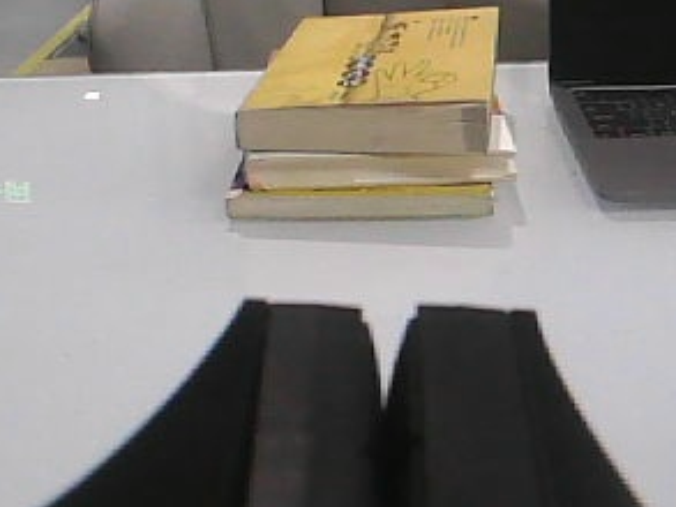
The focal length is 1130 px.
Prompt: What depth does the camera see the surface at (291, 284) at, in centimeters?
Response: 57.7 cm

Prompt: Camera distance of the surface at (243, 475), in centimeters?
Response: 8.9 cm

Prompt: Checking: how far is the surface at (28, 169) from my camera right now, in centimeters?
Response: 73.8 cm

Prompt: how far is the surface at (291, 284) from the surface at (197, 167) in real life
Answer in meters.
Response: 0.182 m

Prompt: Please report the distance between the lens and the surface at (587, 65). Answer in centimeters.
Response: 81.4 cm

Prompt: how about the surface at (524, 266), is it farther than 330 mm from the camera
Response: yes

